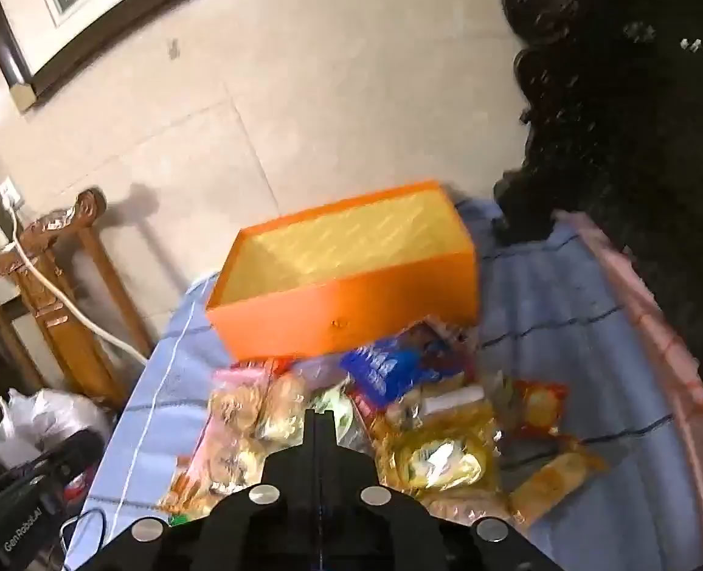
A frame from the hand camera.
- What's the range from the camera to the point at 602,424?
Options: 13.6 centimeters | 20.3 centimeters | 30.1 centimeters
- 30.1 centimeters
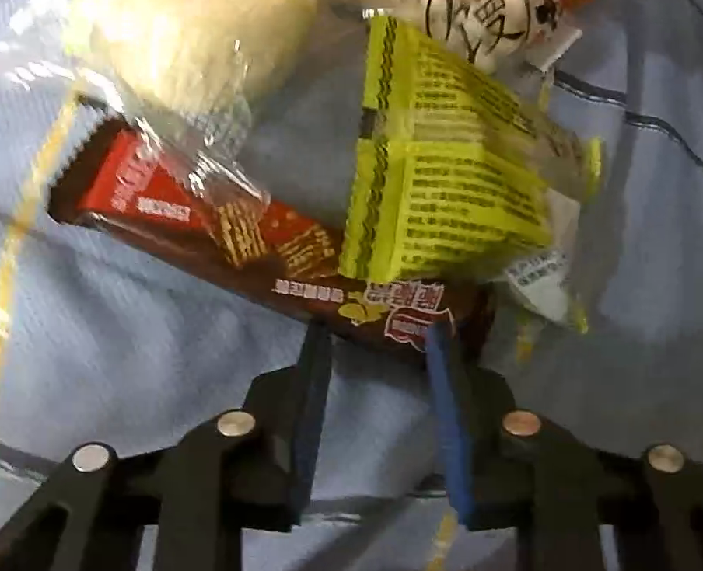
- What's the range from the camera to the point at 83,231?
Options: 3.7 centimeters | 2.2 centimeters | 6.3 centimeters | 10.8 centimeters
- 10.8 centimeters
